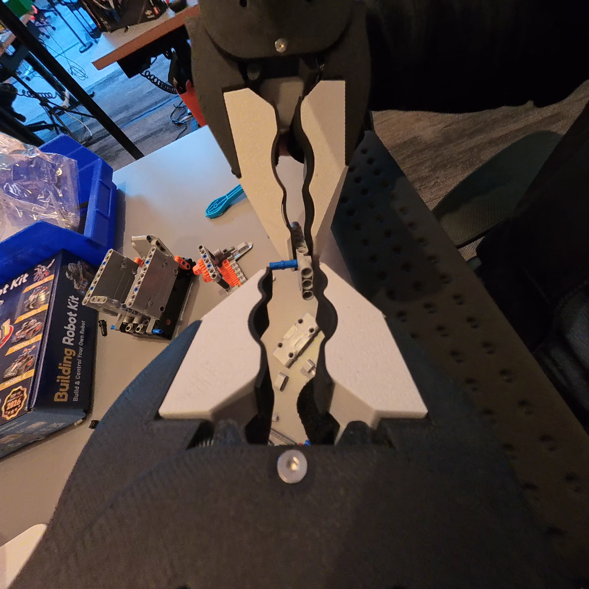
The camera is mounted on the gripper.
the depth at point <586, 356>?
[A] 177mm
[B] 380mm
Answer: [A] 177mm
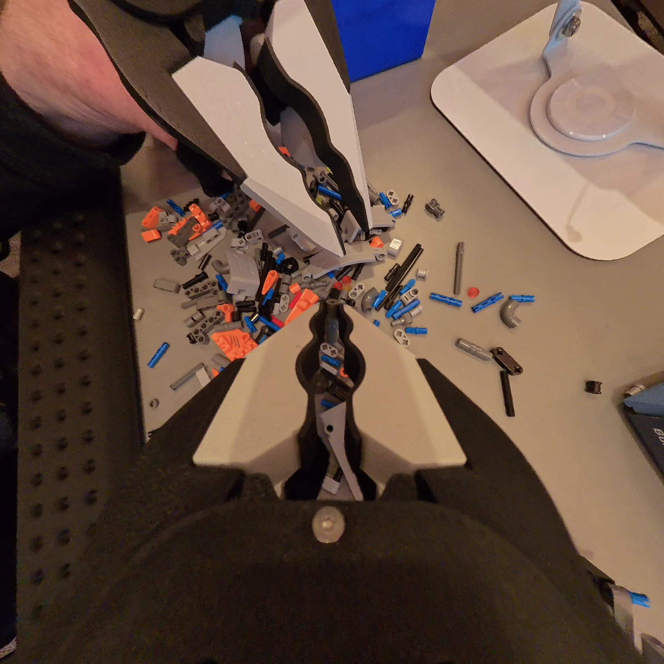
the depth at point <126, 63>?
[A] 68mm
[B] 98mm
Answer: [B] 98mm
